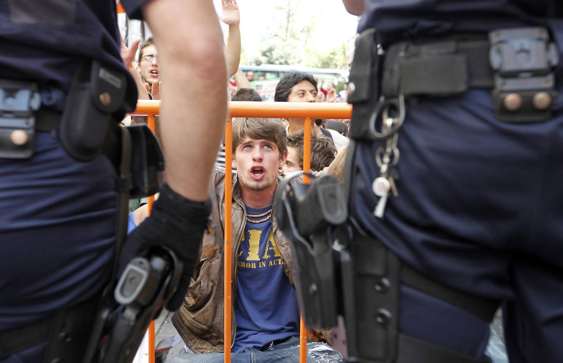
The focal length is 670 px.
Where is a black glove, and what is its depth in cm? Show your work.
Pixel: (171, 234)
Edges: (166, 308), (178, 194)
Apparent size = sqrt((178 - 166)^2 + (308 - 194)^2) = 115 px
Real size ≈ 18.2 cm
Depth = focal length * real size / apparent size = 670 * 18.2 / 115 = 106.0 cm
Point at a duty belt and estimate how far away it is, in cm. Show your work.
Pixel: (456, 72)
Edges: (349, 78), (557, 64)
Apparent size = sqrt((557 - 349)^2 + (78 - 64)^2) = 208 px
Real size ≈ 27.2 cm
Depth = focal length * real size / apparent size = 670 * 27.2 / 208 = 87.6 cm
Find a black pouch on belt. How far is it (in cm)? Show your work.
Pixel: (364, 84)
Edges: (358, 139), (368, 30)
Apparent size = sqrt((368 - 358)^2 + (139 - 30)^2) = 109 px
Real size ≈ 15.7 cm
Depth = focal length * real size / apparent size = 670 * 15.7 / 109 = 96.5 cm
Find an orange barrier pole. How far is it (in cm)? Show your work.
Pixel: (266, 110)
Edges: (130, 113), (351, 111)
Apparent size = sqrt((351 - 130)^2 + (113 - 111)^2) = 221 px
Real size ≈ 57.1 cm
Depth = focal length * real size / apparent size = 670 * 57.1 / 221 = 173.1 cm
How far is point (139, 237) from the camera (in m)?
1.04
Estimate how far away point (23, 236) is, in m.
0.93
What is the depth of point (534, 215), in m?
0.85
